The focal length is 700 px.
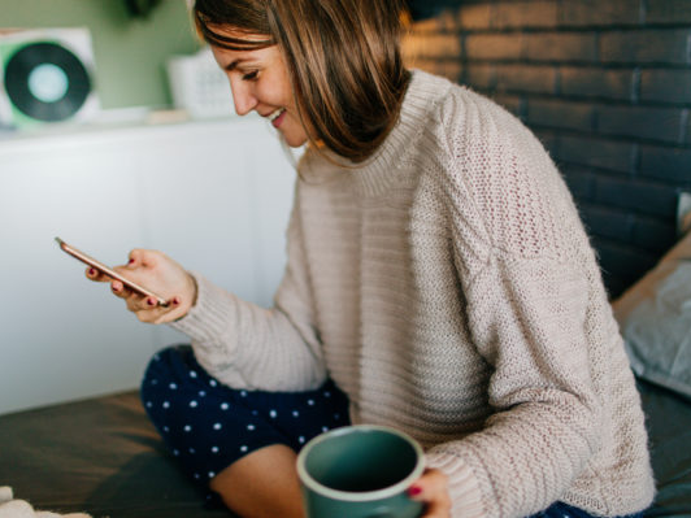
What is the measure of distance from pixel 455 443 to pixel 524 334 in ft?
0.47

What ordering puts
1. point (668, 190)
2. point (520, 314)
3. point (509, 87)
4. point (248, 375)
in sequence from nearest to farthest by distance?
point (520, 314) → point (248, 375) → point (668, 190) → point (509, 87)

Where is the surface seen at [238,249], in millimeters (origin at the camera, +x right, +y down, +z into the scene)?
(-328, -28, 2147)

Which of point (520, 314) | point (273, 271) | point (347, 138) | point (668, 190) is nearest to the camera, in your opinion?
point (520, 314)

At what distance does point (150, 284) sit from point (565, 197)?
0.53 metres

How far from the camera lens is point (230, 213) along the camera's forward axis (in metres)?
2.11

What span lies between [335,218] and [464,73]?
1094mm

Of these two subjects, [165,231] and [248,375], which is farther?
[165,231]

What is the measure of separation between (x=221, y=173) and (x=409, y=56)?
728 mm

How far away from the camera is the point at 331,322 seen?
42.6 inches

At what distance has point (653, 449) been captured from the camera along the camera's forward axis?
98 centimetres

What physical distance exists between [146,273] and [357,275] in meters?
0.30

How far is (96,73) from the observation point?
88.8 inches

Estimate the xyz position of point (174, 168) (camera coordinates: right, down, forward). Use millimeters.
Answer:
(-491, -261, 2014)

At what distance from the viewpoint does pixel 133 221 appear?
198 centimetres

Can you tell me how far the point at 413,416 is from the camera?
2.92ft

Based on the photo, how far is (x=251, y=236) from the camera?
2159mm

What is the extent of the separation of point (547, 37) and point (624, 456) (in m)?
1.14

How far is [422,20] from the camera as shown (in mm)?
2093

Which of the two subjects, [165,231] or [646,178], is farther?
[165,231]

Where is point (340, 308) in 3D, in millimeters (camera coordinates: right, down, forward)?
(-7, 75, 1069)

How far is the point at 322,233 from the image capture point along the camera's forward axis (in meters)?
1.08

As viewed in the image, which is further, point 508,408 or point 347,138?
point 347,138
